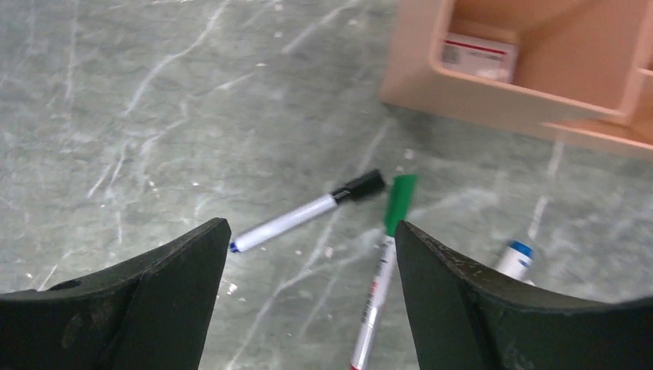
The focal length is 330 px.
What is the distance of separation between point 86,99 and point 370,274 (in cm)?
20.8

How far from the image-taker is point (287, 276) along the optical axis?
0.219m

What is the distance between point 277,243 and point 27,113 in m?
0.169

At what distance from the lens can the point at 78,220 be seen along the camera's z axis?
205 millimetres

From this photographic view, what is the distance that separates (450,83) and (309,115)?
9.5 cm

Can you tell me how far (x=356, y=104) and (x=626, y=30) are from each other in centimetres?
12.9

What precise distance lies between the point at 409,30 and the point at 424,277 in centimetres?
12.3

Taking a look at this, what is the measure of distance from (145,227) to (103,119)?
0.230 feet

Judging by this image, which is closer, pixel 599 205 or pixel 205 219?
pixel 205 219

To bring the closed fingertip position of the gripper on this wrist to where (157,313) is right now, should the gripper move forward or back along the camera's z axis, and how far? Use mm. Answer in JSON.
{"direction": "back", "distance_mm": 63}

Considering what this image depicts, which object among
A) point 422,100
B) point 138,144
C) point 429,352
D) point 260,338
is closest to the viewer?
point 429,352

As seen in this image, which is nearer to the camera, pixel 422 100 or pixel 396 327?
pixel 422 100

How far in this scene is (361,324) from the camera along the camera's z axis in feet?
0.733

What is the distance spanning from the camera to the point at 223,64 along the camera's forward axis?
201 millimetres

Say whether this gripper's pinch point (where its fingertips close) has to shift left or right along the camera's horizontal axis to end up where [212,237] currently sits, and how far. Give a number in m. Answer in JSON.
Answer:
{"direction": "left", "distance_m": 0.037}

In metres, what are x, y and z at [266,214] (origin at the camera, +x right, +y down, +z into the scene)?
(-0.038, 0.018, 0.214)

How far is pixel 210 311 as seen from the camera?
127mm

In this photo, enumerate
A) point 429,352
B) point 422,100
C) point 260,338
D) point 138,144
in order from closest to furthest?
point 429,352 < point 422,100 < point 138,144 < point 260,338

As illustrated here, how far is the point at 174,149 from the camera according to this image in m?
0.205

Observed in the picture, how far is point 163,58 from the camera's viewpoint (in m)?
0.198

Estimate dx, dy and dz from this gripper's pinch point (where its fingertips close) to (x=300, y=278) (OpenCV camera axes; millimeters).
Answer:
(-10, 43, 71)

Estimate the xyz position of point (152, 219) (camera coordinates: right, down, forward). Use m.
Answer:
(-0.109, 0.020, 0.208)

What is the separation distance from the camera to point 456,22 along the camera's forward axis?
20.1cm

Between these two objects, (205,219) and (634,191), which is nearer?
(205,219)

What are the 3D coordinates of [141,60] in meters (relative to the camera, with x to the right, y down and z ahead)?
(-0.110, -0.076, 0.197)

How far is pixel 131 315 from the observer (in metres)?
0.074

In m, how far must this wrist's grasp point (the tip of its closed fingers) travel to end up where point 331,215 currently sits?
0.068
